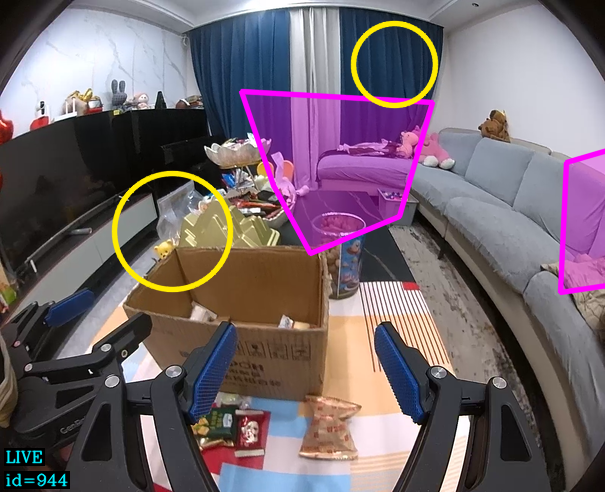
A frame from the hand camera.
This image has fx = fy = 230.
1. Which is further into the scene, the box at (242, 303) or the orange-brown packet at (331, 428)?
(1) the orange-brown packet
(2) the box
2
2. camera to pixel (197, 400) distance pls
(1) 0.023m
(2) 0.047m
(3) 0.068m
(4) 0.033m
3
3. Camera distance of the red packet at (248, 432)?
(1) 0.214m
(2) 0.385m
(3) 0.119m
1
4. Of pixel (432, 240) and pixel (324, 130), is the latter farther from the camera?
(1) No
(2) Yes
2
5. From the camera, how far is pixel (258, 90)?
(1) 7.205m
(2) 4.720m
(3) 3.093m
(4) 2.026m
4
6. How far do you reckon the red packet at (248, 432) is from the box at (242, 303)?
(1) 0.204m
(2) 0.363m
1
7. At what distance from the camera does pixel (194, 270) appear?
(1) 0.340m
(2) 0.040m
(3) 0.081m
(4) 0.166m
1
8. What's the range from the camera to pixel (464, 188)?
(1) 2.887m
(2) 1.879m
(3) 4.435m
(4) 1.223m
4
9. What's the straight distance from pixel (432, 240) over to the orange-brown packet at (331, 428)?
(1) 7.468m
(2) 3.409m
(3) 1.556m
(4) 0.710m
3
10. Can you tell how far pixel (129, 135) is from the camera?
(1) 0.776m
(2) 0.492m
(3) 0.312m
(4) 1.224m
4
